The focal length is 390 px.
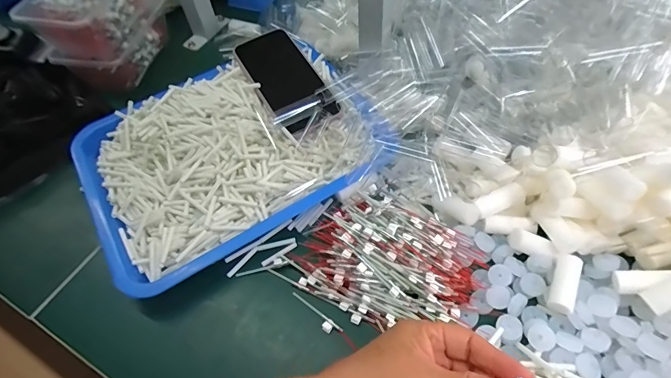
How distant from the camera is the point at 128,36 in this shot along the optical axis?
0.527 meters

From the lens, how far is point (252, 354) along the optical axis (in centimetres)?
35.4

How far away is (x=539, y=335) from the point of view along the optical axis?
330 mm

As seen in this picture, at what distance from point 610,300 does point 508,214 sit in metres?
0.110

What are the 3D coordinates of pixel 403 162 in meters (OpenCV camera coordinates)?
(0.076, -0.029, 0.438)

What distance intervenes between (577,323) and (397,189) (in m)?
0.206

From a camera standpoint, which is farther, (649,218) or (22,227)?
(22,227)

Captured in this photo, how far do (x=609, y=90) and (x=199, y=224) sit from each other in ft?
1.413

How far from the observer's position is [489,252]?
38.1 cm

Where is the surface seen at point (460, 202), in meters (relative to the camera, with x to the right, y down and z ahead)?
(0.120, 0.013, 0.376)

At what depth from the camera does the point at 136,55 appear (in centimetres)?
53.8

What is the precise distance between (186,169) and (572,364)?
400mm

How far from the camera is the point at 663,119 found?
0.345 metres

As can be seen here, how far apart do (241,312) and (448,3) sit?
42.8 centimetres

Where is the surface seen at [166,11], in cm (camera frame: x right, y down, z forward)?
(-26.5, -27.8, 61.3)

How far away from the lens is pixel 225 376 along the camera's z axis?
0.347m

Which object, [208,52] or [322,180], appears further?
[208,52]

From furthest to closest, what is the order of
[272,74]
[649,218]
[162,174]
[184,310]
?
[272,74] → [162,174] → [184,310] → [649,218]

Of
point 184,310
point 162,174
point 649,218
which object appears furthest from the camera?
point 162,174

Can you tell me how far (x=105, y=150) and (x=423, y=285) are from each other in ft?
1.279

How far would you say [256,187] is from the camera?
1.345ft

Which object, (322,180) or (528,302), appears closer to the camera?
(528,302)

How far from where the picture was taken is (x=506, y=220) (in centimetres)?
39.1
